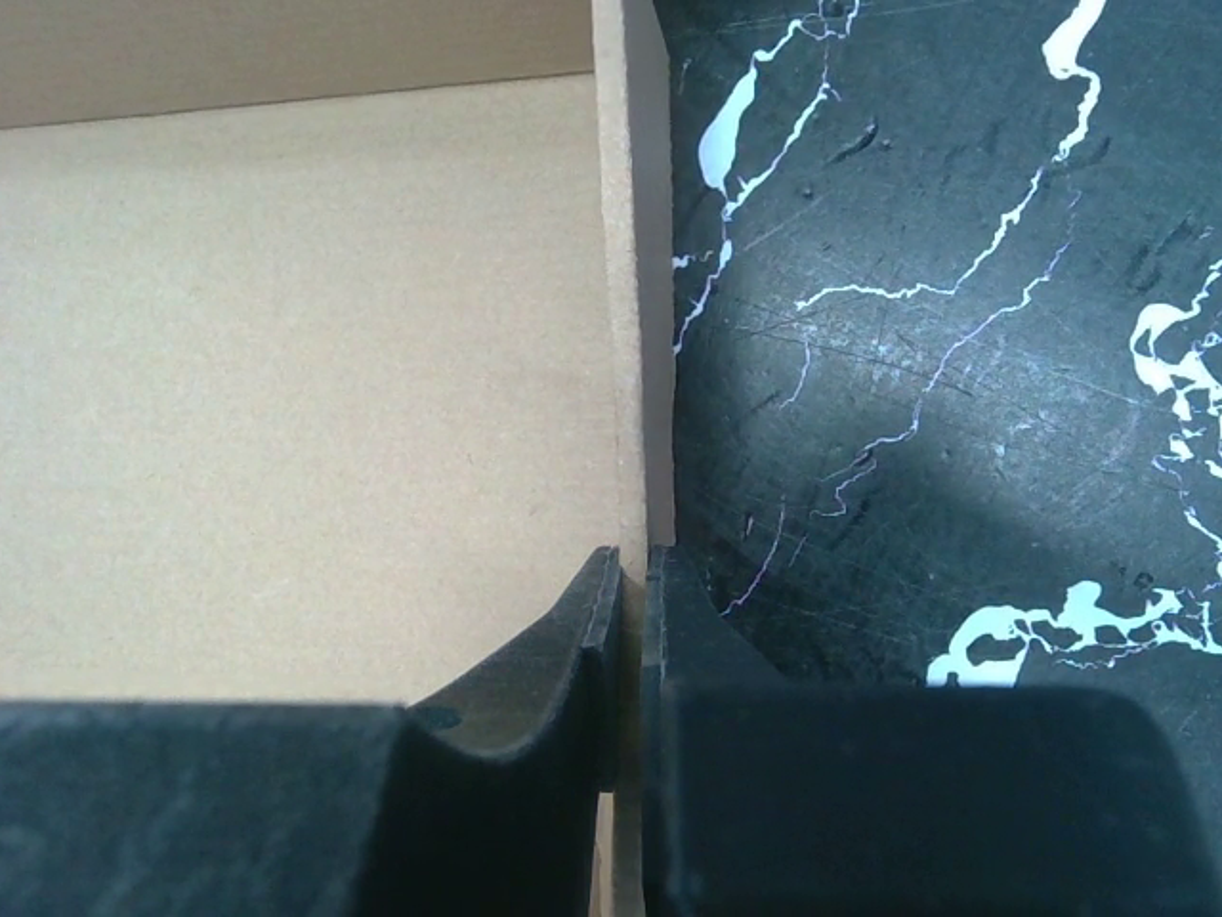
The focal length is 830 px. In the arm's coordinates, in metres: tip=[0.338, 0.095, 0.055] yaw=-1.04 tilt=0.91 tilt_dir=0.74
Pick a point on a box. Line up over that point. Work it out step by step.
Box: pixel (270, 228)
Going straight down, the gripper lands at: (686, 547)
Offset right in the picture: about -0.103 m
Offset up in the picture: about 0.078 m
Picture right, in the arm's axes = (cos(yaw), sin(yaw)) = (cos(-1.04), sin(-1.04)) = (0.506, -0.862)
Picture up, in the arm's axes = (-sin(yaw), cos(yaw)) = (0.862, 0.506)
Move = offset right * picture right + offset up * picture up = -0.103 * (0.506, -0.862) + 0.078 * (0.862, 0.506) = (0.015, 0.128) m
Target = tip + move = (0.338, 0.095) + (0.015, 0.128) = (0.353, 0.223) m
Distance to move = sqrt(0.015^2 + 0.128^2) = 0.129 m
Lined up before moving (within 0.02 m)? 0.129 >= 0.02, so no
